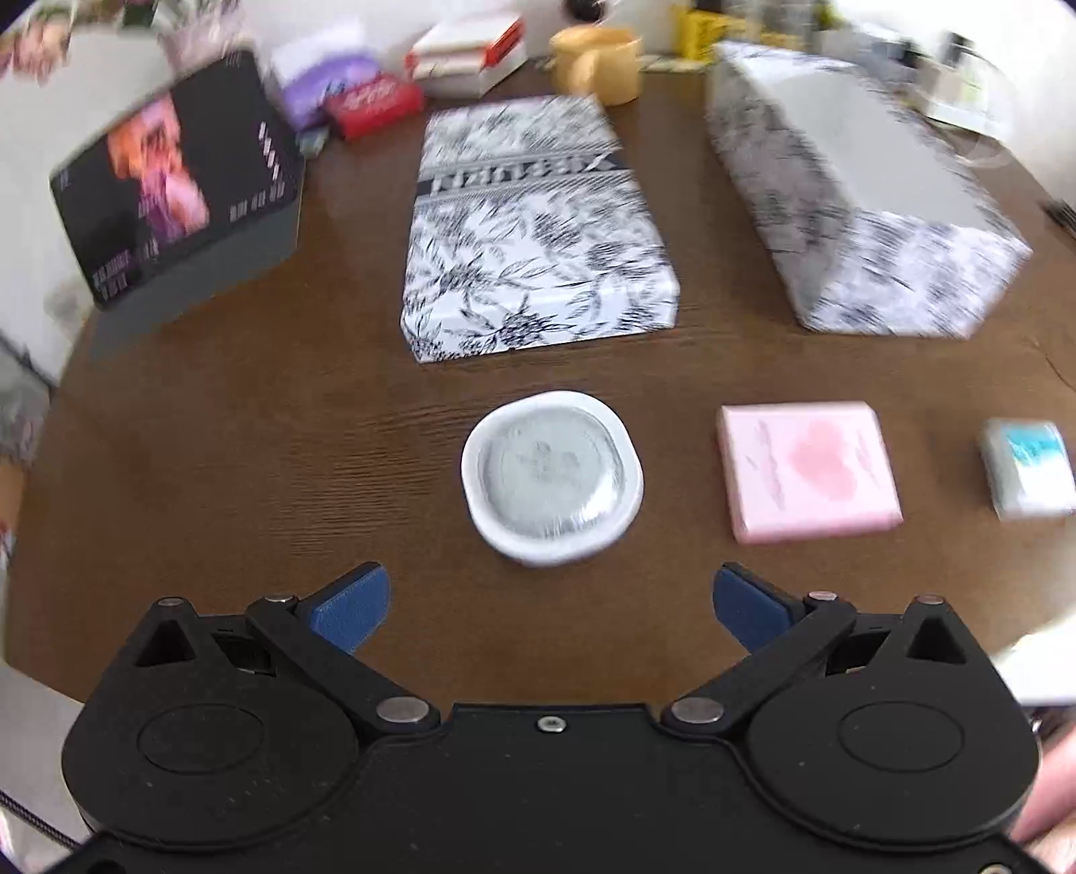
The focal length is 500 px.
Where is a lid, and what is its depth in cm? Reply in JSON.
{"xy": [551, 465], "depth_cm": 22.4}
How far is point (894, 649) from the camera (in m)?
0.07
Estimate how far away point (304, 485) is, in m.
0.25
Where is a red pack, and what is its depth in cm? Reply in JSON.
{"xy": [375, 104], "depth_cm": 41.6}
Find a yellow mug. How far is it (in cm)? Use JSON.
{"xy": [596, 59], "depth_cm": 38.6}
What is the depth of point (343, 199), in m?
0.37
